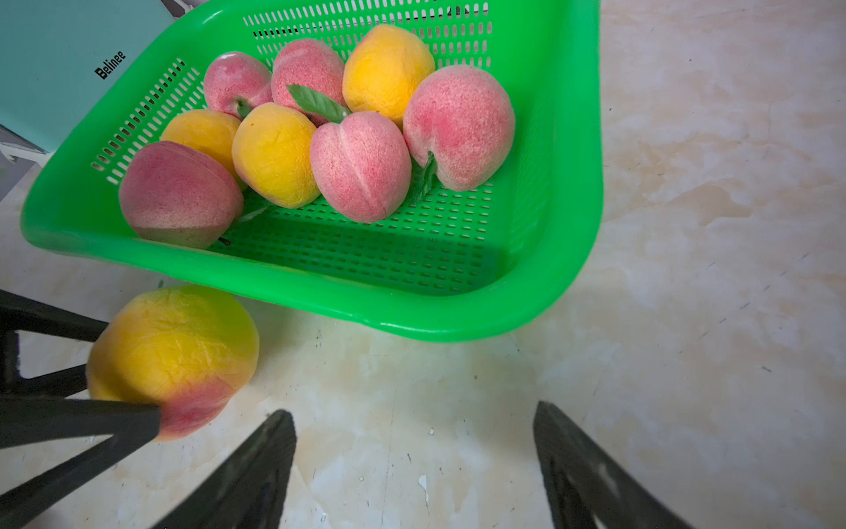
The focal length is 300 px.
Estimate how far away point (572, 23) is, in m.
0.168
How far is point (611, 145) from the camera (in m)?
0.236
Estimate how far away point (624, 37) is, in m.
0.281
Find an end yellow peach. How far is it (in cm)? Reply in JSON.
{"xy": [174, 353], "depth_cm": 15.1}
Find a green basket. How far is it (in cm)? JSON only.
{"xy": [450, 272], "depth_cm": 22.0}
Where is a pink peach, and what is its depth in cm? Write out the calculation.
Pixel: (459, 113)
Endpoints: (418, 86), (503, 162)
Size in the image = sqrt((503 - 418)**2 + (162 - 86)**2) = 114 px
True size ~ 7.6 cm
Depth = focal length * true size / size in the image = 300 * 7.6 / 114 = 20.0 cm
